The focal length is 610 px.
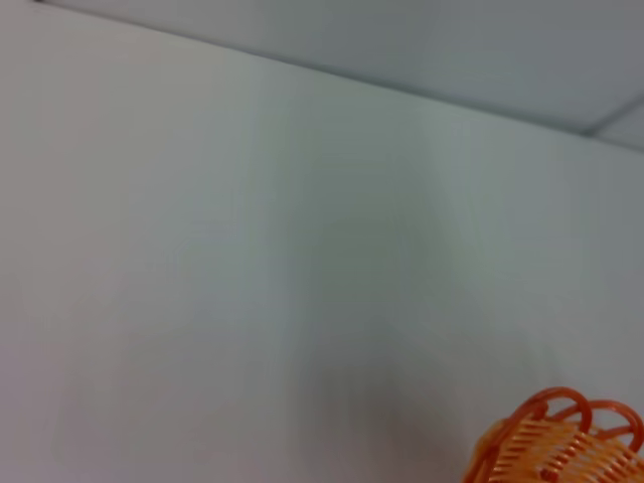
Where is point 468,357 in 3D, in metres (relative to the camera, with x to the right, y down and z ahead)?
(0.083, 0.062, 0.334)

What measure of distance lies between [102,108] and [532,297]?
0.267 metres

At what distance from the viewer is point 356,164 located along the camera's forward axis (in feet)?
1.144

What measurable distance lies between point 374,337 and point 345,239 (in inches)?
2.10

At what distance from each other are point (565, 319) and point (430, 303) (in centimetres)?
10.5

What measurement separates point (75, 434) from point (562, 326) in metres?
0.286

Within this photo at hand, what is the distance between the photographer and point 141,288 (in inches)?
10.29

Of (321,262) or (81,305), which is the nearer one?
(81,305)

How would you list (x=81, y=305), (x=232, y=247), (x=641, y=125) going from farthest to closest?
(x=641, y=125), (x=232, y=247), (x=81, y=305)

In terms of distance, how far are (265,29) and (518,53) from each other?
0.152 meters

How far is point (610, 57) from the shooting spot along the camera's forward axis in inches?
15.04

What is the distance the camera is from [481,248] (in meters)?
0.372

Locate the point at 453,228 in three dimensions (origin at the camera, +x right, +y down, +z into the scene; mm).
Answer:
(82, -9, 367)

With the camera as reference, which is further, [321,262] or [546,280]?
[546,280]

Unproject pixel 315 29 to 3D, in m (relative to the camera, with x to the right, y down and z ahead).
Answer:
(0.000, -0.118, 0.339)

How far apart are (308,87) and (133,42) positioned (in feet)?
0.323

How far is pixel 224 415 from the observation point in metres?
0.257

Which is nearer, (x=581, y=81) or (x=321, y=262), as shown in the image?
(x=321, y=262)

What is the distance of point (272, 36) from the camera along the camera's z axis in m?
0.340

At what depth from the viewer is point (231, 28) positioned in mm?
329

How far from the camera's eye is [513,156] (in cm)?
42.2

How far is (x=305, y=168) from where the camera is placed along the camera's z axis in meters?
0.330

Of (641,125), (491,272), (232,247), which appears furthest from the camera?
(641,125)
